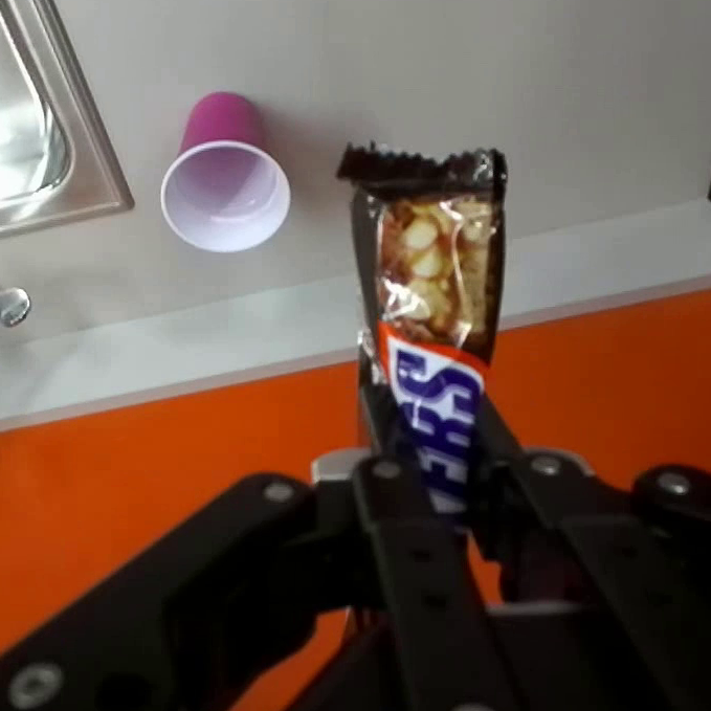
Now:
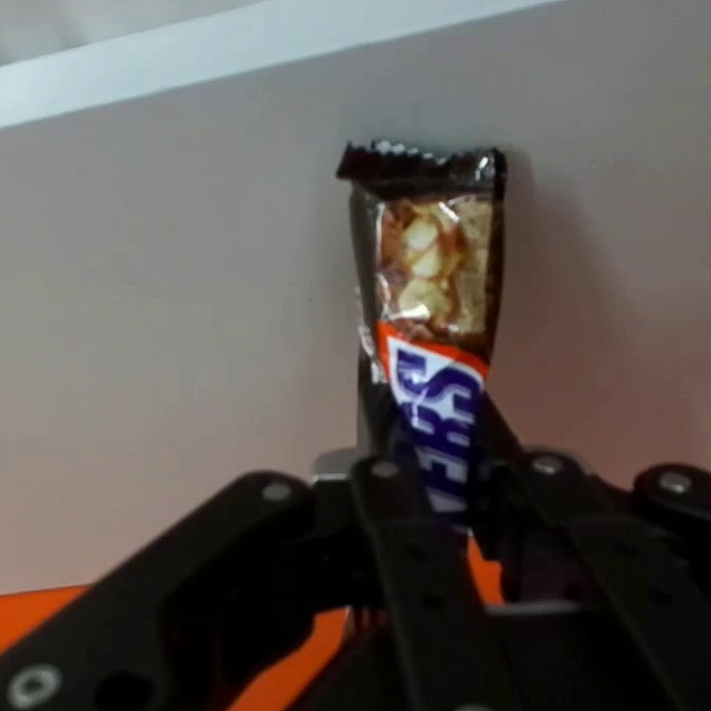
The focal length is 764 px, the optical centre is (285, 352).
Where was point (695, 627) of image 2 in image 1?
on the gripper
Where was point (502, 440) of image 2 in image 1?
on the gripper
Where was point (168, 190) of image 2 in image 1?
out of view
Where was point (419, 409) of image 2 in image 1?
moved
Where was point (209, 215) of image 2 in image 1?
out of view
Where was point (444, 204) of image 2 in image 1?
moved
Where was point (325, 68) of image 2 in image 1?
out of view
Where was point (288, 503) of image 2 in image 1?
on the gripper
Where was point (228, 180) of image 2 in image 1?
out of view
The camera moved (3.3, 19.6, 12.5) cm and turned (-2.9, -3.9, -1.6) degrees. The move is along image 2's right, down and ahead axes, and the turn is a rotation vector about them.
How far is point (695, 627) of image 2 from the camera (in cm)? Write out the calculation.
Match in image 1: it moves with the camera, so can't triangulate
Depth by eye ~ 8.3 cm
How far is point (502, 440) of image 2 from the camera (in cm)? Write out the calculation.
Match in image 1: it moves with the camera, so can't triangulate
Depth by eye ~ 14.3 cm
